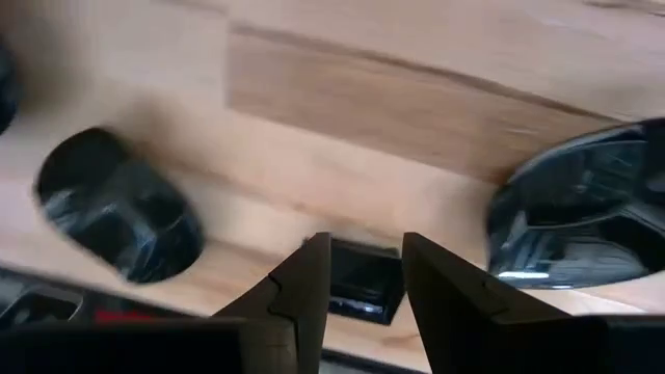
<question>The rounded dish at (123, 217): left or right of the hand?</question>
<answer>Left.</answer>
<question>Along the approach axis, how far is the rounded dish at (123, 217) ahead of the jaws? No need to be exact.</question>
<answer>6 centimetres.</answer>
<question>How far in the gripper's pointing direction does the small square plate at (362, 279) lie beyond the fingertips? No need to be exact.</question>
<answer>7 centimetres.</answer>
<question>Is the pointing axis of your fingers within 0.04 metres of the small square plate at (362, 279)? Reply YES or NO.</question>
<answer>NO.</answer>
